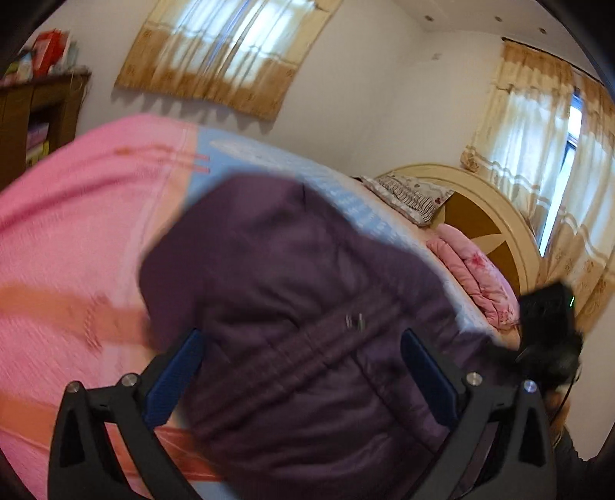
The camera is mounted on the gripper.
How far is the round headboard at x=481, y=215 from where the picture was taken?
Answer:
116.9 centimeters
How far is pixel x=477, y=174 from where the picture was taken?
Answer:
120.4 centimeters
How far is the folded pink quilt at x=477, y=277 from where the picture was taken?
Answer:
76.3 centimeters
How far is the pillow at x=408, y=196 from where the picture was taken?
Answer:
147.4 centimeters
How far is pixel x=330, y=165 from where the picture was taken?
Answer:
230.7 centimeters
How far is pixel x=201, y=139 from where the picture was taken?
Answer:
77.3 centimeters
